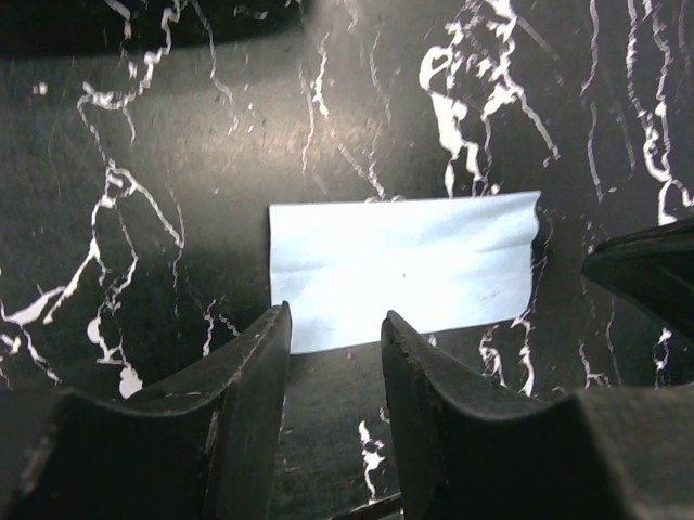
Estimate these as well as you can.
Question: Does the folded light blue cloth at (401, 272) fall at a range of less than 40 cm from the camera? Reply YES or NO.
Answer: YES

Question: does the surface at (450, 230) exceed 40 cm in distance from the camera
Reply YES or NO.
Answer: NO

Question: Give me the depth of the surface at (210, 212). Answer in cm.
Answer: 17.6

